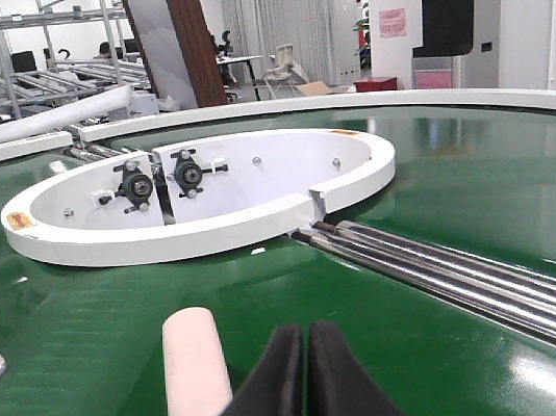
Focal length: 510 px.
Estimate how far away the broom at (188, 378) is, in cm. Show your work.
Real span ~ 4.2 cm
Opposite edges: (164, 380), (229, 375)
Span in the image = sqrt((229 - 164)**2 + (380 - 375)**2) = 65 px
Depth = focal length * real span / span in the image = 510 * 4.2 / 65 = 33.0 cm
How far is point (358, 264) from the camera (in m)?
0.576
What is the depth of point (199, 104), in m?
2.089
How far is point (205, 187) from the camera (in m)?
1.150
